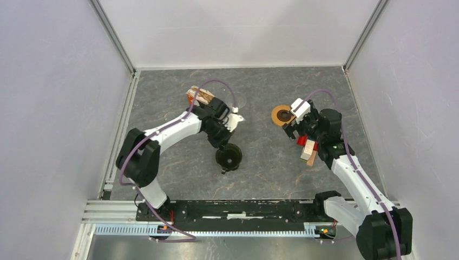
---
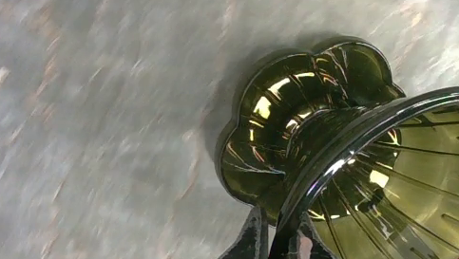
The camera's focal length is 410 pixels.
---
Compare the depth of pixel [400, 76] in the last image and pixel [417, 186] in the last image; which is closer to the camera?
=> Pixel [417, 186] in the last image
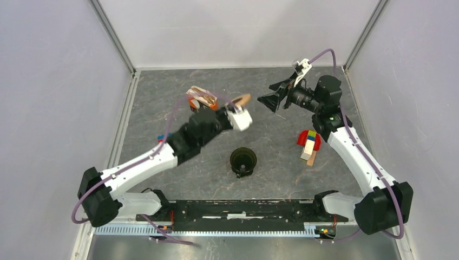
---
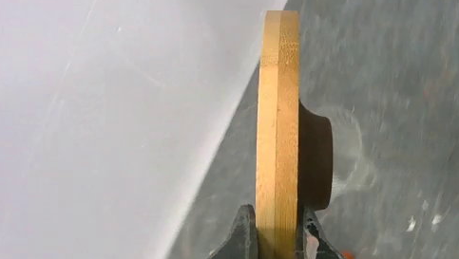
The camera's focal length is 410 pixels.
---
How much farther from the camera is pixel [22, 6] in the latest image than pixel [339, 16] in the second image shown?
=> 13.2 inches
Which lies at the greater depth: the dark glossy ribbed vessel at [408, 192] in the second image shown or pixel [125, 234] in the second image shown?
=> Pixel [125, 234] in the second image shown
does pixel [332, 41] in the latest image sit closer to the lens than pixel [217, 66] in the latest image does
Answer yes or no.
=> Yes
